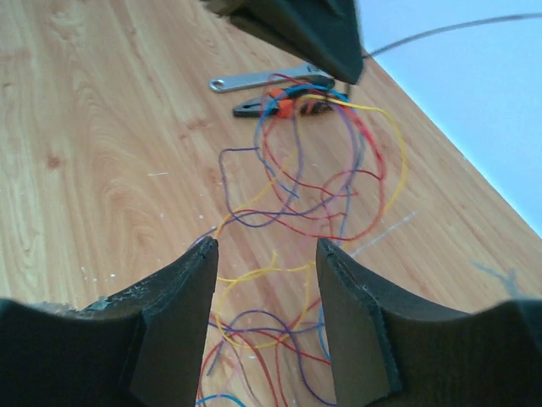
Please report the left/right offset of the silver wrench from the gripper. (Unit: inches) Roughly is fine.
left 2 inches
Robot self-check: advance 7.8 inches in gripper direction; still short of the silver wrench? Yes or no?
yes
